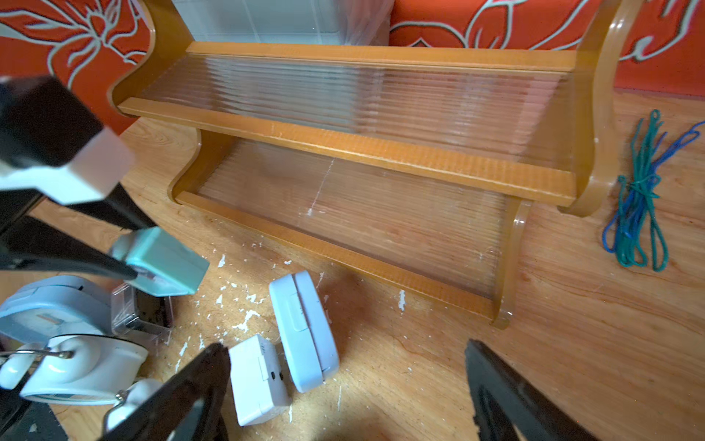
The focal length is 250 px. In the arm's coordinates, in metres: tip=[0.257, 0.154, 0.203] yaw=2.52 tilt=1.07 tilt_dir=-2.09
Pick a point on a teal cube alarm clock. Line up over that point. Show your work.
Teal cube alarm clock: pixel (170, 268)
Going straight down, the gripper lands at: (379, 381)
Offset right in the image: about -0.164 m
Offset up in the image: about 0.069 m
Image right, in the arm's axes = (cos(yaw), sin(yaw)) = (cos(2.52), sin(2.52)) = (-0.813, 0.582)
Image up, in the arm's axes = (-sin(yaw), cos(yaw)) = (-0.582, -0.813)
Move = offset right * image right + offset up * image up = -0.164 * (-0.813, 0.582) + 0.069 * (-0.582, -0.813) = (0.093, -0.152) m
Target = tip + move = (0.257, 0.154) + (0.093, -0.152) = (0.350, 0.002) m
Length of the move = sqrt(0.093^2 + (-0.152)^2) = 0.178 m
Lined up before the move (within 0.02 m)? 0.178 >= 0.02, so no
